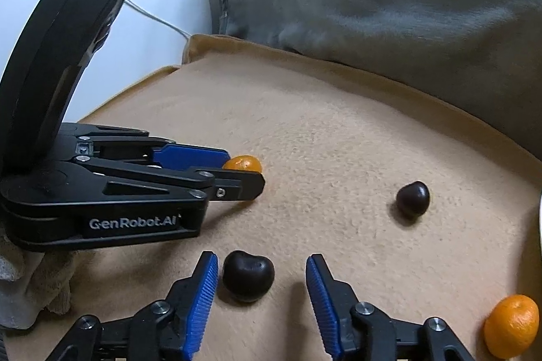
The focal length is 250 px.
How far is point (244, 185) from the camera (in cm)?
15.0
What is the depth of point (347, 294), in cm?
8.4
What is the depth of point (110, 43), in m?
0.263
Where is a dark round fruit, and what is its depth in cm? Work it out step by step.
Location: (249, 274)
Edge pixels: (223, 271), (272, 284)
Size in pixels = √((272 - 223)² + (284 - 271)²) = 51 px
Physical size ≈ 2.5 cm
Distance from the camera = focal length × physical size / size in pixels = 250 × 2.5 / 51 = 12.3 cm
